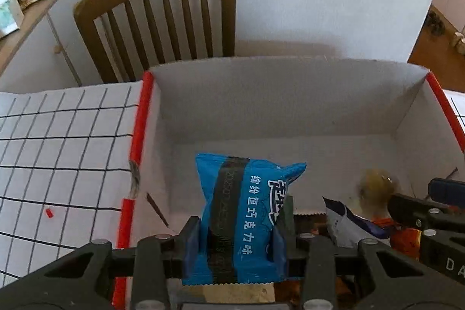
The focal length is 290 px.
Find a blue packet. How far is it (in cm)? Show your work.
Location: (244, 192)
Opposite edges: (238, 282), (251, 159)
Size in pixels = √((251 − 238)² + (282 − 159)²) = 124 px
True size ≈ 6.4 cm
Depth = focal length × true size ÷ size in pixels = 290 × 6.4 ÷ 124 = 15.0 cm
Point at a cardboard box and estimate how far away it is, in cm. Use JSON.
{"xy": [347, 118], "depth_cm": 29.5}
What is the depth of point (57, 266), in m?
0.071
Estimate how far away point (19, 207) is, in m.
0.274
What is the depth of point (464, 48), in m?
1.639
